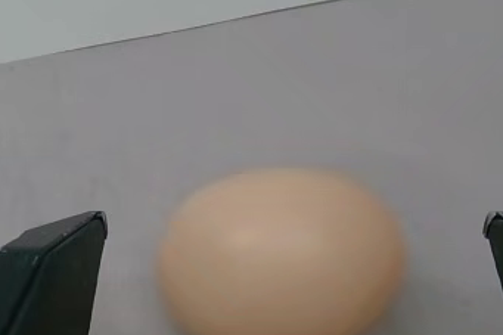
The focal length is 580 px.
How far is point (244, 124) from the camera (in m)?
0.164
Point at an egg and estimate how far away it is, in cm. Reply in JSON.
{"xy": [282, 260], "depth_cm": 12.7}
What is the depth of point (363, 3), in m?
0.205
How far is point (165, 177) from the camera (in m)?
0.151
